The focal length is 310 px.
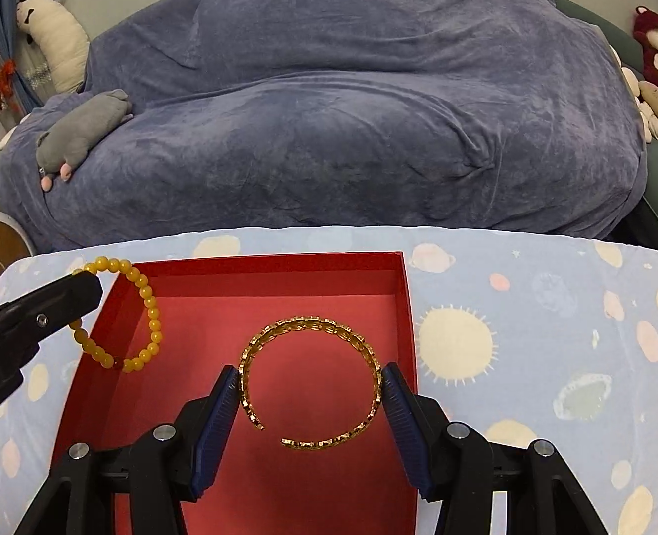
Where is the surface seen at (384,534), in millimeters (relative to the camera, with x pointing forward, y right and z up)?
(129, 36, -155)

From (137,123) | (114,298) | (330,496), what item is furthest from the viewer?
(137,123)

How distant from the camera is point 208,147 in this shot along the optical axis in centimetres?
65.4

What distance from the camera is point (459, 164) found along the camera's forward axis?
2.083 ft

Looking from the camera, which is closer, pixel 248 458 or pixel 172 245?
pixel 248 458

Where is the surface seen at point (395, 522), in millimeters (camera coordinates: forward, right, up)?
(133, 43, -149)

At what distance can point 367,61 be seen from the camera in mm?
801

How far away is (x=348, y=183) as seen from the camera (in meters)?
0.692

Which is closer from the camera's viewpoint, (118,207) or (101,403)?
(101,403)

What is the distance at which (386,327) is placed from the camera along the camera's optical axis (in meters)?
0.224

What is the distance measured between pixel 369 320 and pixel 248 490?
14.9 cm

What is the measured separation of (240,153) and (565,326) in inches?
26.51

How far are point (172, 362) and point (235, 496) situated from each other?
12.0 cm

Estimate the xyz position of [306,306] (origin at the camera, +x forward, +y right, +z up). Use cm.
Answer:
(24.2, -1.8, -3.1)

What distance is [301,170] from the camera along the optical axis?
0.669 metres

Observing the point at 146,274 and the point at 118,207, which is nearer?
the point at 146,274

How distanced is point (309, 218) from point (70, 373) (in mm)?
631

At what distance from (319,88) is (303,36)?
0.295 meters

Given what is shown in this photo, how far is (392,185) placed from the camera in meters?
0.692

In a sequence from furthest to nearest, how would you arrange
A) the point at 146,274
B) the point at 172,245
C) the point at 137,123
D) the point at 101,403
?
1. the point at 137,123
2. the point at 172,245
3. the point at 146,274
4. the point at 101,403

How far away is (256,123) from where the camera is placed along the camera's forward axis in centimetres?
65.1

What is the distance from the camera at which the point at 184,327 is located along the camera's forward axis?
241 mm

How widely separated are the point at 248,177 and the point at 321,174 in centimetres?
16.7
